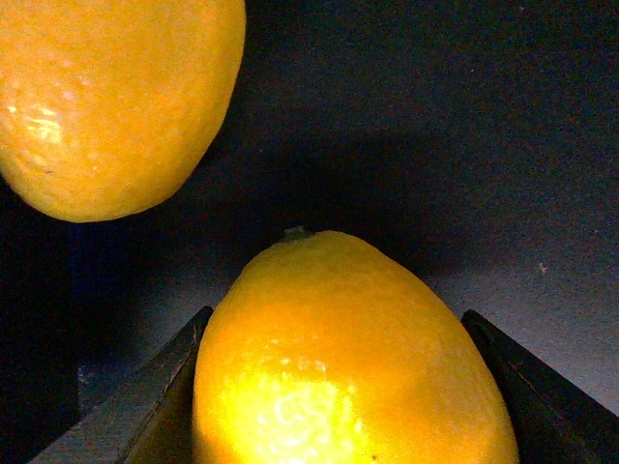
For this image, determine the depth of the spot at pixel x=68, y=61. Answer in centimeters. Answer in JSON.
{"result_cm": 6.3}

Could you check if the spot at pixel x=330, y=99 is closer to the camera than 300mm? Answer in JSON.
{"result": true}

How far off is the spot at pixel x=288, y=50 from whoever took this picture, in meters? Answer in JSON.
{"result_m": 0.119}

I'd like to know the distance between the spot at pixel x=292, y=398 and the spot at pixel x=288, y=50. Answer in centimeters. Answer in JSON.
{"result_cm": 10.2}

